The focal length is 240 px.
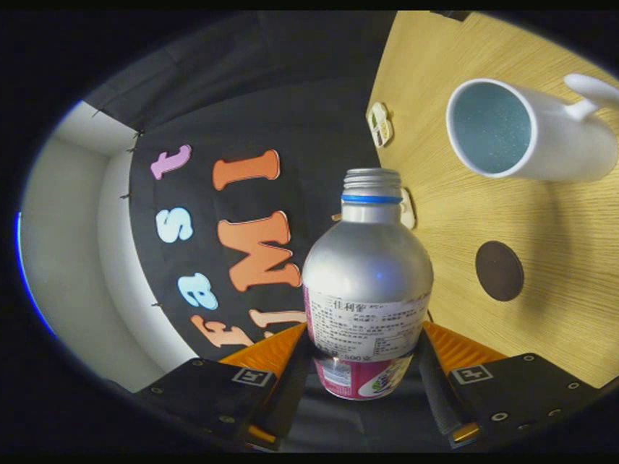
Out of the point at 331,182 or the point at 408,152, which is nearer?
the point at 408,152

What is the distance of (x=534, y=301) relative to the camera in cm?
18.5

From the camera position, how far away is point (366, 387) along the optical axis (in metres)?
0.105

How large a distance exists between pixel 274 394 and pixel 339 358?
0.045 metres

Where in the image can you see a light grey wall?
(82, 247)

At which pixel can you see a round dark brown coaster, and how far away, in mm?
(500, 270), 254 mm

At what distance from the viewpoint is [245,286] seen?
982 millimetres

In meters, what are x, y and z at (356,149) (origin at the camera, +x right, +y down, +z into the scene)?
(0.156, -0.336, 0.782)

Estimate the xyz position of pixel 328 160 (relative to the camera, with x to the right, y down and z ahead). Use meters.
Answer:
(0.060, -0.292, 0.803)

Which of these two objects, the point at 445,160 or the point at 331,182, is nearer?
the point at 445,160

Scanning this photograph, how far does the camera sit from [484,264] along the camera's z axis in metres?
0.287

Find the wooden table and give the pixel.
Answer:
(609, 275)

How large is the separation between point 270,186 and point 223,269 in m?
0.454

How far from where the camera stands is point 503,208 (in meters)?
0.229

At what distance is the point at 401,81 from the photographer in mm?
359

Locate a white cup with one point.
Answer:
[530,130]

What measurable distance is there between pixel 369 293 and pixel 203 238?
3.217 ft

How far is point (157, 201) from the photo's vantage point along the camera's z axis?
92.9 centimetres

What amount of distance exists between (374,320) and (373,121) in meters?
0.596

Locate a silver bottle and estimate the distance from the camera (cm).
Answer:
[367, 268], 9.0 cm

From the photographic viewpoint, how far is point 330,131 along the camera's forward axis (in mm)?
771
